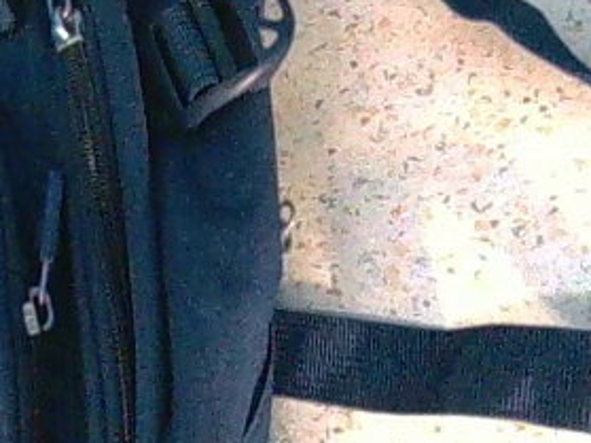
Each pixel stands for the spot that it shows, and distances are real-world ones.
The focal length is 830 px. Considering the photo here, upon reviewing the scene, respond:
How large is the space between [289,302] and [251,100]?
67 millimetres

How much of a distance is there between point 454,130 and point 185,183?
8.1cm

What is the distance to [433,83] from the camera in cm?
23.8

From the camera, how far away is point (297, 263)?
0.241m

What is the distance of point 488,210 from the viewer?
228 millimetres

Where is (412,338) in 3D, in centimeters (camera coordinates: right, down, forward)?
(3.0, 3.1, 22.7)

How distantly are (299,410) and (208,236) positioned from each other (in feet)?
0.227

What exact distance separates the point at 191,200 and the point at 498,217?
84 millimetres

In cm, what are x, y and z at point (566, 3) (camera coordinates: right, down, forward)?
(7.1, -5.8, 23.2)

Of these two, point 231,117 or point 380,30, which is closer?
point 231,117

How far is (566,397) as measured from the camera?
211mm

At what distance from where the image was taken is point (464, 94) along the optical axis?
235 mm

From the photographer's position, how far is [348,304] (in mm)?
235

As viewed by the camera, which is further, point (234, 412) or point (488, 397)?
point (488, 397)

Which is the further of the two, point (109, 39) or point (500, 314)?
point (500, 314)

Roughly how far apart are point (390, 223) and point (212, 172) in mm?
63

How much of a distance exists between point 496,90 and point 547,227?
39mm

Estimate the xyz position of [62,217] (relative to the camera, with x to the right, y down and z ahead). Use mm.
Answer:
(-53, -1, 186)

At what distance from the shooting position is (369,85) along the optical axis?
0.799 ft

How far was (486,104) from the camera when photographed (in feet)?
0.766

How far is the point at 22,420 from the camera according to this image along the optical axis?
169 mm
